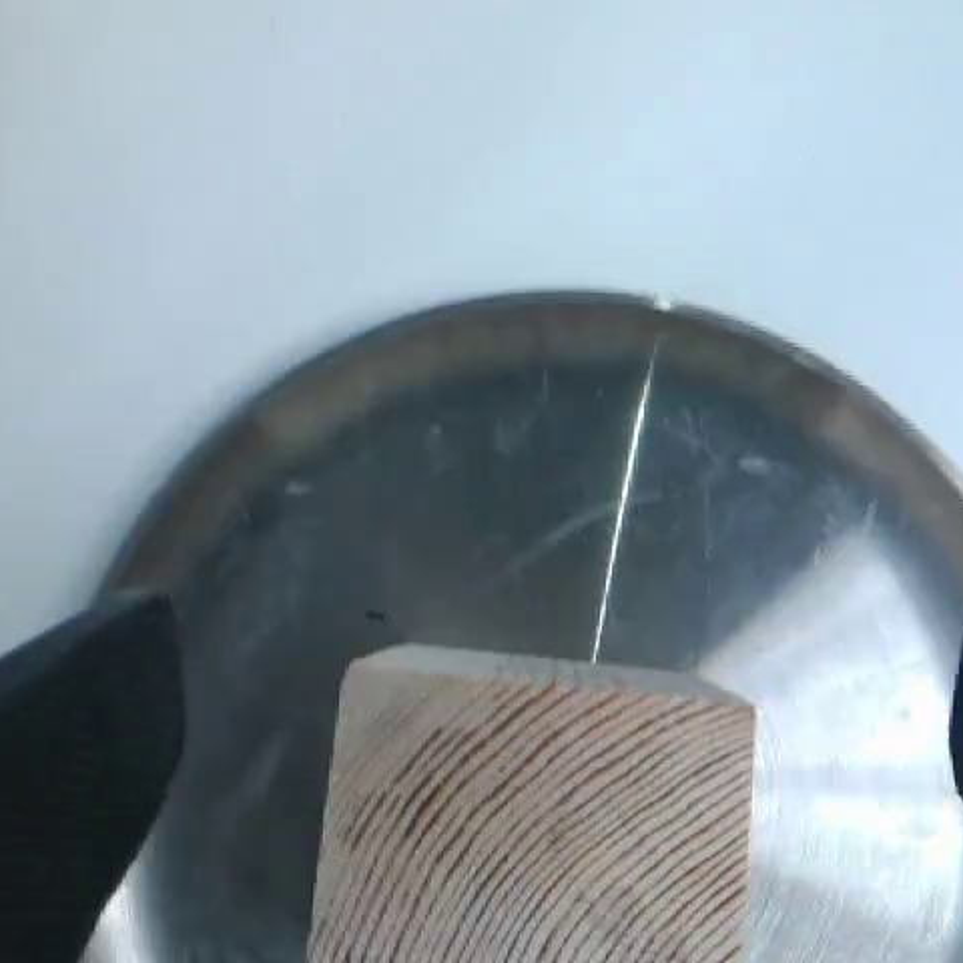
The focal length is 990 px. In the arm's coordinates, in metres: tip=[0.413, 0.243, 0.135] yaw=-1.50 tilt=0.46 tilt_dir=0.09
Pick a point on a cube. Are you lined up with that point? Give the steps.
Cube: pixel (540, 823)
Spot straight below the gripper: (553, 623)
Error right in the image ≈ -0.003 m
Error up in the image ≈ -0.031 m
Image right, in the arm's axes = (cos(yaw), sin(yaw)) = (cos(-1.50), sin(-1.50)) = (0.071, -0.997)
Image up, in the arm's axes = (-sin(yaw), cos(yaw)) = (0.997, 0.071)
Move = error right * image right + error up * image up = -0.003 * (0.071, -0.997) + (-0.031) * (0.997, 0.071) = (-0.031, 0.001) m
Goal = tip + move = (0.413, 0.243) + (-0.031, 0.001) = (0.382, 0.244) m
Distance to move = sqrt((-0.031)^2 + 0.001^2) = 0.031 m
Lined up (within 0.02 m)? 0.031 >= 0.02, so no
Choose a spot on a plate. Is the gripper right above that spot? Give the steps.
Plate: pixel (520, 444)
Spot straight below the gripper: (553, 623)
Error right in the image ≈ -0.011 m
Error up in the image ≈ 0.049 m
Image right, in the arm's axes = (cos(yaw), sin(yaw)) = (cos(-1.50), sin(-1.50)) = (0.071, -0.997)
Image up, in the arm's axes = (-sin(yaw), cos(yaw)) = (0.997, 0.071)
Move = error right * image right + error up * image up = -0.011 * (0.071, -0.997) + 0.049 * (0.997, 0.071) = (0.048, 0.014) m
Goal = tip + move = (0.413, 0.243) + (0.048, 0.014) = (0.461, 0.257) m
Distance to move = sqrt(0.048^2 + 0.014^2) = 0.050 m
Lined up (within 0.02 m)? 0.050 >= 0.02, so no
